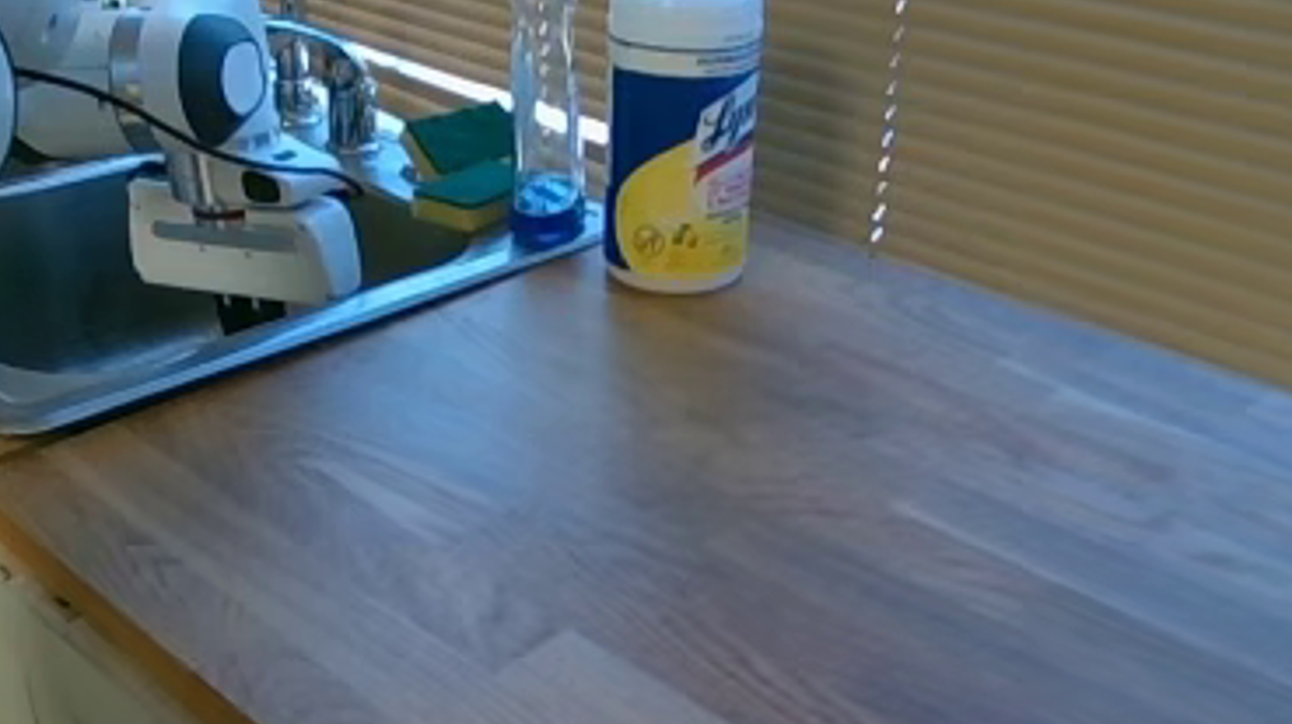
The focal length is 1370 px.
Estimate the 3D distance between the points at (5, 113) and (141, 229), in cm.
54.4
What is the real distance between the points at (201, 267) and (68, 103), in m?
0.20
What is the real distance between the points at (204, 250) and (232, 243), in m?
0.03
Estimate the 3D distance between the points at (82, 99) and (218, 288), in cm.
21.0
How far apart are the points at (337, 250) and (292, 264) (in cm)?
3.7
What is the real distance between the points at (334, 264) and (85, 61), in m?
0.22
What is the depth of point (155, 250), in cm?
107.6
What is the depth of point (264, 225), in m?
1.00
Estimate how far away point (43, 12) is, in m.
0.66
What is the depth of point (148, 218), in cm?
106.5
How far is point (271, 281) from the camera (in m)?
1.03
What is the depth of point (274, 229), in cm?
100.5
